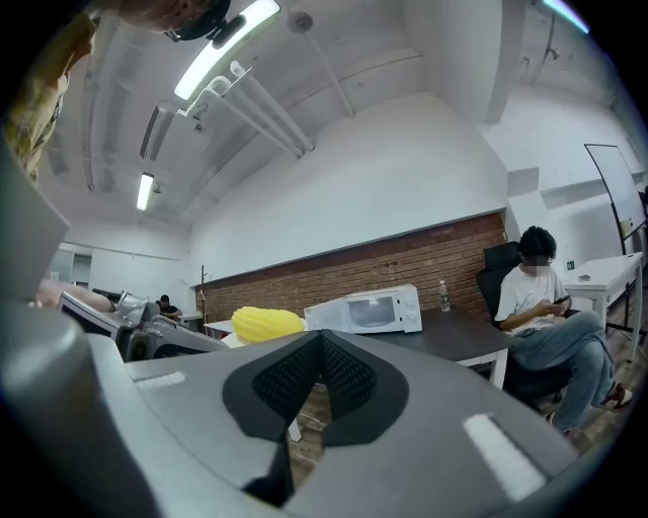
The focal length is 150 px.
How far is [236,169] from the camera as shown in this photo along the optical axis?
2155 millimetres

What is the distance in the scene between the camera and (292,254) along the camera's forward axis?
1.64 m

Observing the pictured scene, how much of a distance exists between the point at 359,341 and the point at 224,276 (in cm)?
278.4

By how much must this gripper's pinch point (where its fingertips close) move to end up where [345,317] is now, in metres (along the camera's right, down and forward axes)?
(0.136, 0.317, 0.785)

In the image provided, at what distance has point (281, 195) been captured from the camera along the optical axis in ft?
5.98

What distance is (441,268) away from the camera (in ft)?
3.54

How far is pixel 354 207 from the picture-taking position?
135.5 cm

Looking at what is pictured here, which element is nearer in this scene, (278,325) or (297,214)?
(278,325)

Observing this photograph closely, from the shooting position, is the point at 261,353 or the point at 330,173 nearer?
the point at 261,353

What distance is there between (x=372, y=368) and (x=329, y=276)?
148.4 centimetres

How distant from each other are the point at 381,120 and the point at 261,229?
195.6 centimetres

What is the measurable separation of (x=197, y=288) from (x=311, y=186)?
12.039 ft

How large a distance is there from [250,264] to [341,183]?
1.54m

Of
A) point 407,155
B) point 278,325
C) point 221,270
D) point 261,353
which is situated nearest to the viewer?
point 261,353

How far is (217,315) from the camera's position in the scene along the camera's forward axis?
8.331ft

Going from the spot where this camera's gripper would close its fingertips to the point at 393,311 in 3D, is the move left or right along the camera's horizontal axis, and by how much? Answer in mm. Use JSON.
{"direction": "right", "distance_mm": 427}

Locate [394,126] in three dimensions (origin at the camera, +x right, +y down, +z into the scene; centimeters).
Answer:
(73.2, -136.1, 123.5)

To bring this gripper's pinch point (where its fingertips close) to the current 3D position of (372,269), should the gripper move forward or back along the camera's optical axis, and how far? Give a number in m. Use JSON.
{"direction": "forward", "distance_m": 1.239}

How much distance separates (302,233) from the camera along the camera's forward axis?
1.60 metres

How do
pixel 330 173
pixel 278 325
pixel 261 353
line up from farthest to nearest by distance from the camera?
pixel 330 173 > pixel 278 325 > pixel 261 353

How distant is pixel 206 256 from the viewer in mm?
2735

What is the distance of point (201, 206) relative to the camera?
2884 mm

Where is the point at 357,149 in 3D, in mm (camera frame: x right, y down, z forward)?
(353, -1137, 1405)

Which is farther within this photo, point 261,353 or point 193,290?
point 193,290

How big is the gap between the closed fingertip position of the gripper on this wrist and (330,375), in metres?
0.04

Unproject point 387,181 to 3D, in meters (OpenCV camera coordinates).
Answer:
(0.562, -0.674, 1.236)

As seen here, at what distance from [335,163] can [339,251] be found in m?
0.96
